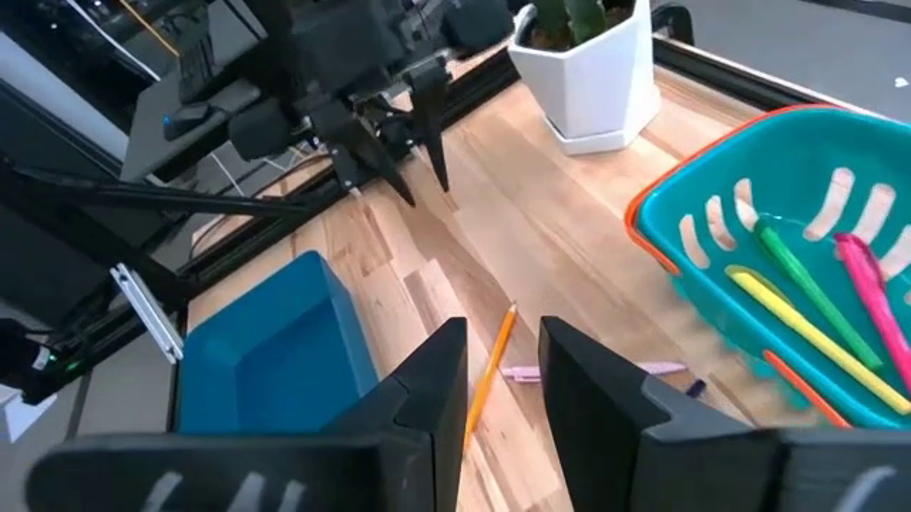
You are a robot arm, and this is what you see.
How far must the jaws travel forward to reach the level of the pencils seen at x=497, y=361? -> Close to 26.4 centimeters.
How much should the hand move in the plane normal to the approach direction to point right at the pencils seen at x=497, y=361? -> Go 1.9 centimeters right and 18.2 centimeters down.
